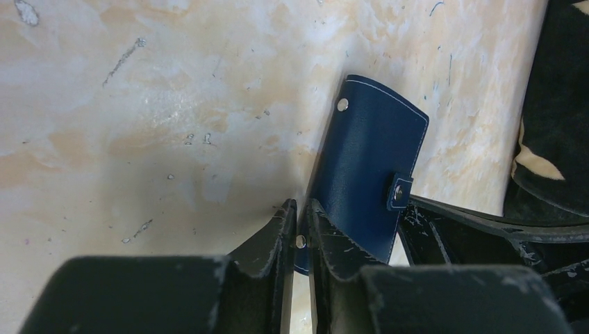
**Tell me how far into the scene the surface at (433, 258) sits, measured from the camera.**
18.5 cm.

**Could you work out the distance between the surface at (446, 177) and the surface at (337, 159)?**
18.7 cm.

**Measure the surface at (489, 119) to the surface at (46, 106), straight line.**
37.6 cm.

